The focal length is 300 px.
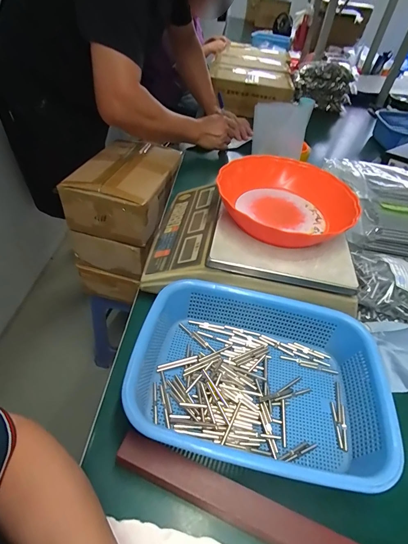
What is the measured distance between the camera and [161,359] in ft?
1.319

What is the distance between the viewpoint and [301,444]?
0.350 meters

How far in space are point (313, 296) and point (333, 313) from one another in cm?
3.4

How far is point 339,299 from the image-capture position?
1.346 feet

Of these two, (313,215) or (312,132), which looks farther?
(312,132)

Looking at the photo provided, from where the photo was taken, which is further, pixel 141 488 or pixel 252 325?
pixel 252 325

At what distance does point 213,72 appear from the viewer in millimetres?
1045

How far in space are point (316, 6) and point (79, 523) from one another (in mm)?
1758

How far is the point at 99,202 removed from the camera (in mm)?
630

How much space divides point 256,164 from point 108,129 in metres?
0.866

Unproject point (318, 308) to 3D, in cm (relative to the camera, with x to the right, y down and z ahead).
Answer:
(15.8, 5.1, 41.4)

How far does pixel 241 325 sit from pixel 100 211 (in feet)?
1.313

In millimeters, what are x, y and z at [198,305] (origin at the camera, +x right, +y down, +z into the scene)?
(-8, 49, 438)

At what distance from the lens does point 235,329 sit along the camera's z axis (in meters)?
0.450

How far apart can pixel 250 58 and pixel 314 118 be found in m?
0.404

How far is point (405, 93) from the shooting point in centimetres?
126.1

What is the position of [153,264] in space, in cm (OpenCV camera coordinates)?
(-7.8, -1.2, 46.9)

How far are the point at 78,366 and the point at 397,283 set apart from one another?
1054 millimetres

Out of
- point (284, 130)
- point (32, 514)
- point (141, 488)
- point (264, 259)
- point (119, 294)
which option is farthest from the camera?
point (119, 294)

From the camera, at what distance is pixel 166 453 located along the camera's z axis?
30.5 cm

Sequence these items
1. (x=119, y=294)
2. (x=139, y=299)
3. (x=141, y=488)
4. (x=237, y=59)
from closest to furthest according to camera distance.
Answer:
(x=141, y=488), (x=139, y=299), (x=119, y=294), (x=237, y=59)

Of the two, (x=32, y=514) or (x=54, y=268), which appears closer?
(x=32, y=514)

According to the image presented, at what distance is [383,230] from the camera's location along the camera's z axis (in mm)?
518
